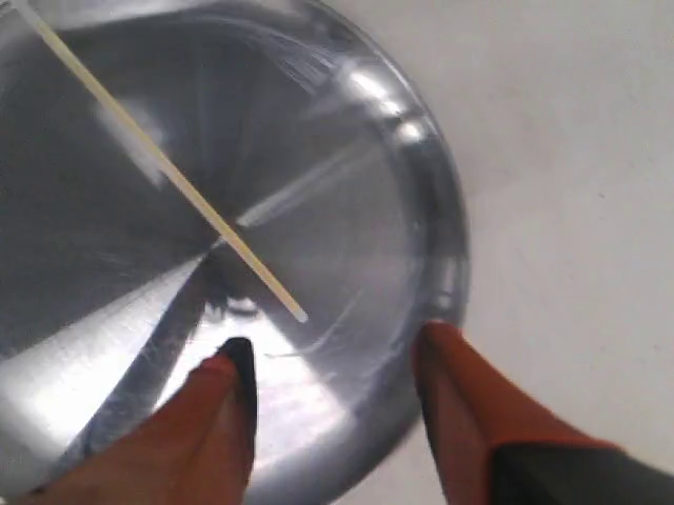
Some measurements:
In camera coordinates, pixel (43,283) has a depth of 22.8 cm.
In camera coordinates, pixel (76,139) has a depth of 23.4 cm.
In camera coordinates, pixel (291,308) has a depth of 25.6 cm.
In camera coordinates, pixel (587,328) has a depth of 29.9 cm.
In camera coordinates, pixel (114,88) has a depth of 23.9 cm.
